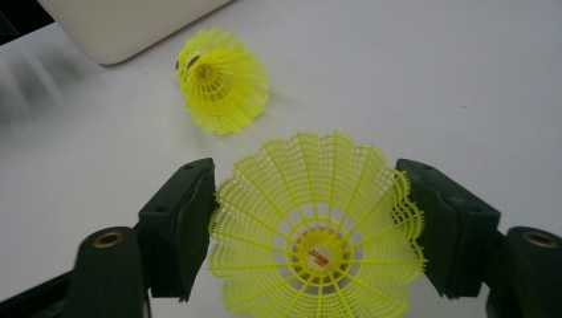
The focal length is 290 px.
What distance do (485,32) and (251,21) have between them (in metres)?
0.234

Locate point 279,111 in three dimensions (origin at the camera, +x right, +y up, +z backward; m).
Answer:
(-0.001, 0.038, -0.232)

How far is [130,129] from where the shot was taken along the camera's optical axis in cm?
25.3

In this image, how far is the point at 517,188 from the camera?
160 mm

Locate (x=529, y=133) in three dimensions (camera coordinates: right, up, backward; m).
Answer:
(0.157, 0.016, -0.181)

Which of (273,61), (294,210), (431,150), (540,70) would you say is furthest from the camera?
(273,61)

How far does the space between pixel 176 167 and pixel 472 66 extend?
0.793ft

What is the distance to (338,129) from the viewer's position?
20.9cm

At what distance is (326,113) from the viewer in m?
0.222

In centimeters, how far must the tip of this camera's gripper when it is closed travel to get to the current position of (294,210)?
2.8

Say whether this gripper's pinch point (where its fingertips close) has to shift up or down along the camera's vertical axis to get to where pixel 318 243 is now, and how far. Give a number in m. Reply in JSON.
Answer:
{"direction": "down", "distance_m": 0.031}

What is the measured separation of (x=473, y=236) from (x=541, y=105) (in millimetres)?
188

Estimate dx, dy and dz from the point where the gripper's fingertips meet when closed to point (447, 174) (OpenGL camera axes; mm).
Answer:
(92, -3, -61)

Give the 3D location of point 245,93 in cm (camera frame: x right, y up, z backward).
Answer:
(-2.8, 5.4, -23.7)

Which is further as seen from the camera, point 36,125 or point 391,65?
point 36,125

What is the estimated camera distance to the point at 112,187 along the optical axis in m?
0.214

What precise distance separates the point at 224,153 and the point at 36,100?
0.821 ft

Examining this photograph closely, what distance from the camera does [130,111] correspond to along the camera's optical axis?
26.8 cm

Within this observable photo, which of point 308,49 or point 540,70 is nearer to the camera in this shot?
point 540,70

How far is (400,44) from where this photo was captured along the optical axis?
258mm

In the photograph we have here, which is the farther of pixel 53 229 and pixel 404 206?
pixel 53 229

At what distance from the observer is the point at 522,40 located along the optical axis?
0.767ft

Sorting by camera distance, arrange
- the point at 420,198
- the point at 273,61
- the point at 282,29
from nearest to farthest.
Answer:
the point at 420,198, the point at 273,61, the point at 282,29

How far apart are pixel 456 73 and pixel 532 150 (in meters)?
0.081

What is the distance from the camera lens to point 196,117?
0.213 metres

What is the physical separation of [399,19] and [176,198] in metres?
0.294

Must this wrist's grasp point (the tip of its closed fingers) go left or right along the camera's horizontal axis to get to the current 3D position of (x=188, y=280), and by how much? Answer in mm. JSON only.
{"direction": "left", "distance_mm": 32}
